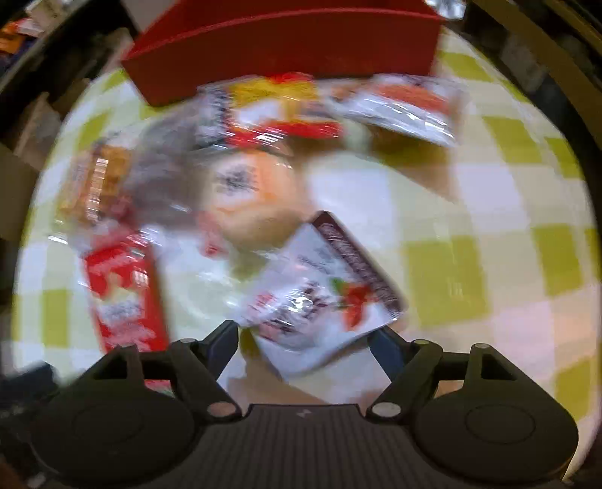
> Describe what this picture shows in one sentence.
A black gripper reaches over a table with a green and white checked cover, where several packaged items lie in front of a red container.
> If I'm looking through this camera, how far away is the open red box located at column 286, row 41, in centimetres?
About 17.8 cm.
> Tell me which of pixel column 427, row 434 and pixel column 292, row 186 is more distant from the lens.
Pixel column 292, row 186.
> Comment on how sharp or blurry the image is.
The image is rather soft and blurry, so most of the print on the packages is hard to read.
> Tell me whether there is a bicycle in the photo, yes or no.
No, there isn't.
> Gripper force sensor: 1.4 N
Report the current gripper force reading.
1.4 N
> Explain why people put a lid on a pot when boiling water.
A lid traps heat and steam, so the water boils faster.
